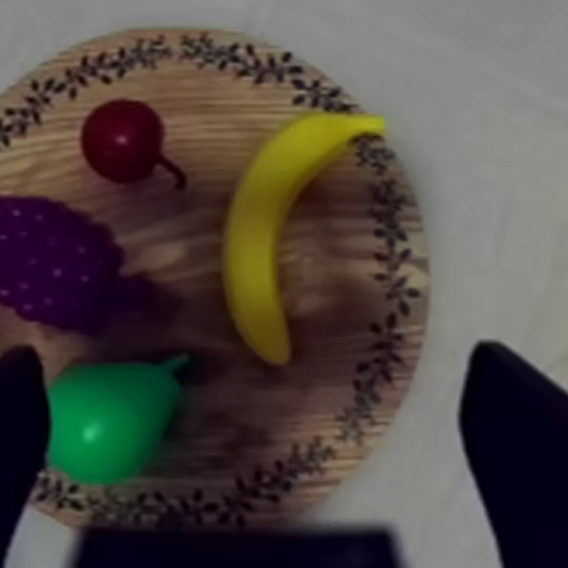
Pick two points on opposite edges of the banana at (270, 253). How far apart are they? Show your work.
True size ≈ 12.7 cm
Edge pixels: (238, 331), (330, 113)
Size in pixels = √((330 - 238)² + (331 - 113)²) = 237 px
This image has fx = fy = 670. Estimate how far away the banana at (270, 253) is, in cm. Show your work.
Distance = focal length · true size / size in pixels = 670 · 12.7 / 237 = 35.9 cm
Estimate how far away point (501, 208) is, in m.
0.389
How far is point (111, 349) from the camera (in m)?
0.373
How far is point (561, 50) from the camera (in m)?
0.402
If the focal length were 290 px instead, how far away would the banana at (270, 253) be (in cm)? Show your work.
Distance = focal length · true size / size in pixels = 290 · 12.7 / 237 = 15.5 cm
